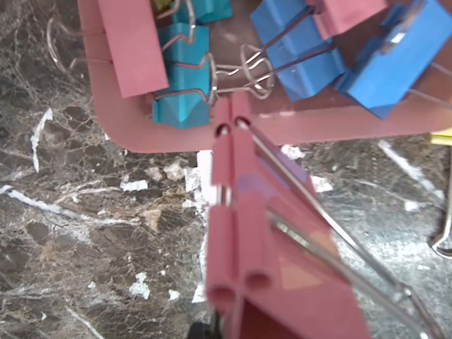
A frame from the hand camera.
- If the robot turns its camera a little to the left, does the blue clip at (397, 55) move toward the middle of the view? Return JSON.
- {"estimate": "no"}
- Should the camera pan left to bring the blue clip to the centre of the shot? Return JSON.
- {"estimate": "no"}
